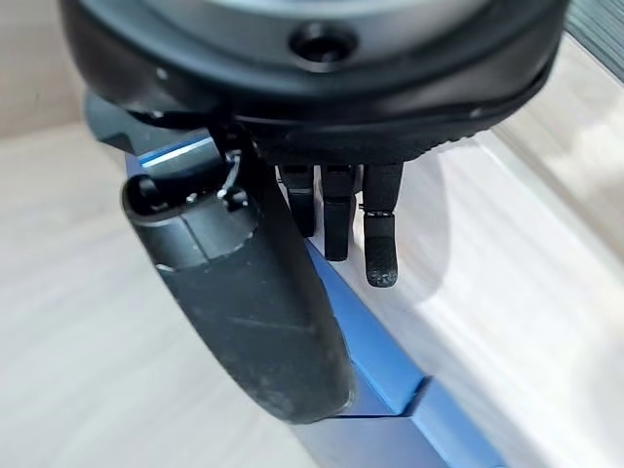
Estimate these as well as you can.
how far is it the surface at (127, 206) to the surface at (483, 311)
Approx. 136 mm
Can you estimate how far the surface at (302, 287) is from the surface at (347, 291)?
Approx. 92 mm
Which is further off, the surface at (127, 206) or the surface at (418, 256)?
The surface at (418, 256)
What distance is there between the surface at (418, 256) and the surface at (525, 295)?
Approx. 42 mm
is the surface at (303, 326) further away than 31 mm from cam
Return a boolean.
True
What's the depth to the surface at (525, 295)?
Approx. 116 mm
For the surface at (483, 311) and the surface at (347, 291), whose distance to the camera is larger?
The surface at (347, 291)
